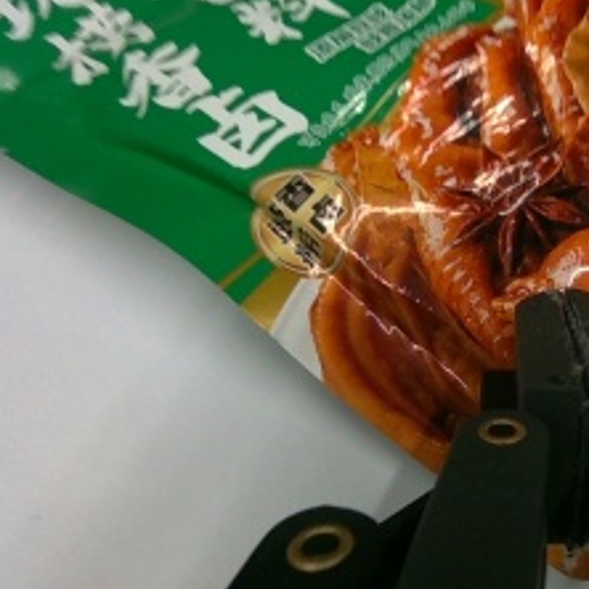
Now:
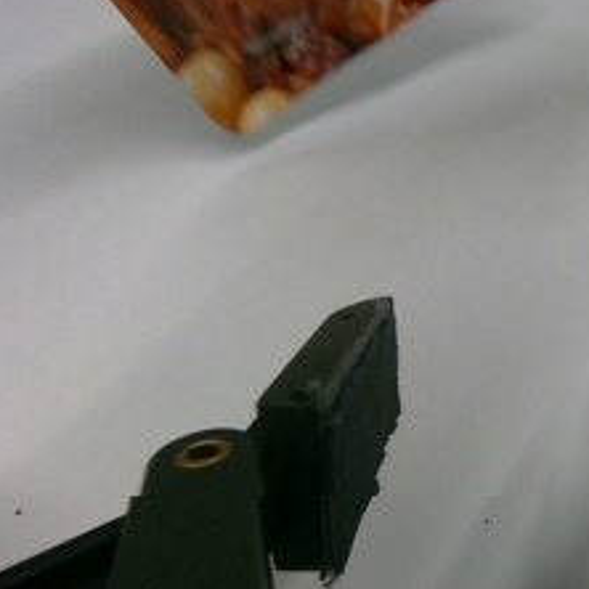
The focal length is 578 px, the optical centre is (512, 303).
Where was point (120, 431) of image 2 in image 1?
out of view
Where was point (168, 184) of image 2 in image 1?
[69, 245]
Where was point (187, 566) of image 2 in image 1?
on the gripper
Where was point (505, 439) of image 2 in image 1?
out of view
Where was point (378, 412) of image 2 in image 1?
on the gripper
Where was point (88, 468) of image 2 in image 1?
out of view
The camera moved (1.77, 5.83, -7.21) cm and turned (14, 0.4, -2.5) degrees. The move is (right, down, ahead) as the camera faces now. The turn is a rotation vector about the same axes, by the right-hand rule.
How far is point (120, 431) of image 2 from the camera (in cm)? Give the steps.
Same point in image 1: out of view, so can't triangulate
Depth by eye ~ 14.9 cm
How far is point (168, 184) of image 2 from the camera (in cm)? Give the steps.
Same point in image 1: (69, 245)
Lens distortion: small
With the camera's turn undone = (69, 245) rotated by (-14, -0.4, 2.5) degrees = (62, 367)
Parallax in y = 367 - 184 = 183 px
Pixels from centre = 367 - 303 = 64 px
Depth = (focal length * move down - pixels from centre * move ahead) / parallax = (578 * 5.83 - 64 * (-7.21)) / 183 = (3369.74 - (-461.44)) / 183 = 3831.18 / 183 = 20.9 cm
